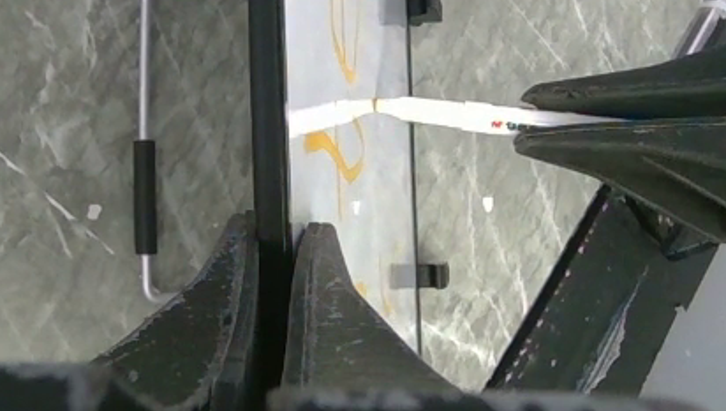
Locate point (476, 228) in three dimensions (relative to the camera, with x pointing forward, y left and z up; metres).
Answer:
(0.478, -0.070, -0.013)

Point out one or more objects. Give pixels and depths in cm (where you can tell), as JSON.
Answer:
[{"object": "wire stand", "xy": [145, 143]}, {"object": "marker", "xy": [450, 112], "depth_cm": 25.6}]

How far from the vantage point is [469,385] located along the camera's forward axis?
18.78 inches

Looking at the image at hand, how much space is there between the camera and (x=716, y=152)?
0.216 metres

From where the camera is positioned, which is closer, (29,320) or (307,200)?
(307,200)

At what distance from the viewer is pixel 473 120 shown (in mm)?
253

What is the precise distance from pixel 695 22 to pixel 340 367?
0.616 meters

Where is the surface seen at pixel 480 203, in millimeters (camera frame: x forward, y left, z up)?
(479, -72, 2)

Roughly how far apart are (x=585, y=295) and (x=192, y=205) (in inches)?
11.47

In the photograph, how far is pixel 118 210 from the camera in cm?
34.8

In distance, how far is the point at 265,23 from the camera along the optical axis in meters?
0.126

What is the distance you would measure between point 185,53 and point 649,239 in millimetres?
372

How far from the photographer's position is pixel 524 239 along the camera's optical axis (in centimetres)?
50.1

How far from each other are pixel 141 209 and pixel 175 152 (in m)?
0.032

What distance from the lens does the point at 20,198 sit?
323 mm

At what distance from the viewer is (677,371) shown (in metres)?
0.594

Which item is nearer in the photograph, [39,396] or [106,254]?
[39,396]
